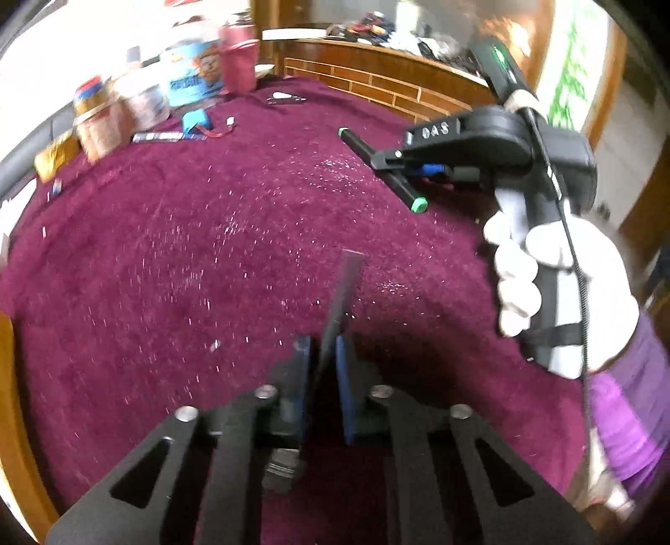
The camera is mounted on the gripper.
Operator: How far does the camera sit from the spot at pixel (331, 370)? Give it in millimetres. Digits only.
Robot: 118
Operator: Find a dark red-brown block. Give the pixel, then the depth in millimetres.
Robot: Not visible.
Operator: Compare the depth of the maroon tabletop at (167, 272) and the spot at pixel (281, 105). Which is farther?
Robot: spot at pixel (281, 105)
